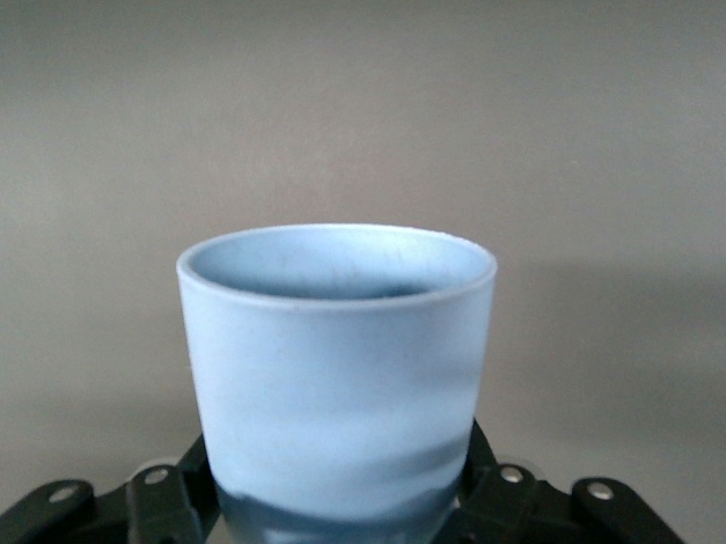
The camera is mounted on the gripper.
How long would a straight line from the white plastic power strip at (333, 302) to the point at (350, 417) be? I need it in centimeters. Not found
